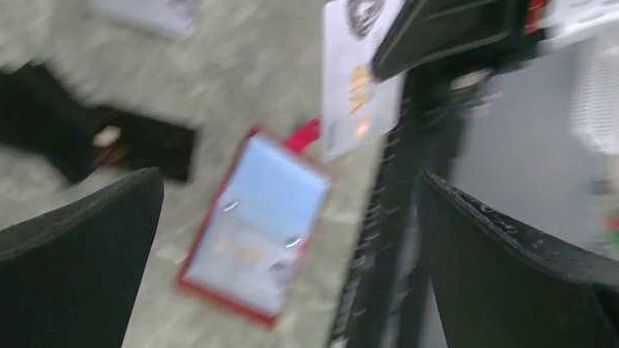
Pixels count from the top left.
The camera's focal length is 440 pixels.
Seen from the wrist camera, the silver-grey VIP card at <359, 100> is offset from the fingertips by 33 mm to the right.
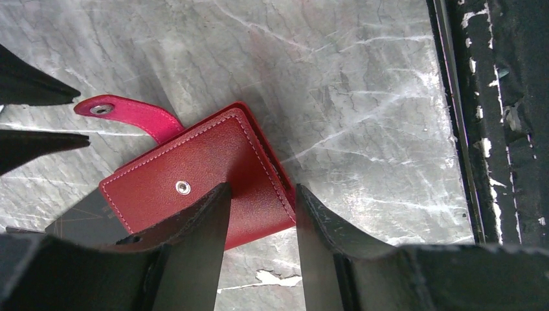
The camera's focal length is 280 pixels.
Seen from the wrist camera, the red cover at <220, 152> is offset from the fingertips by 21 mm to the left.
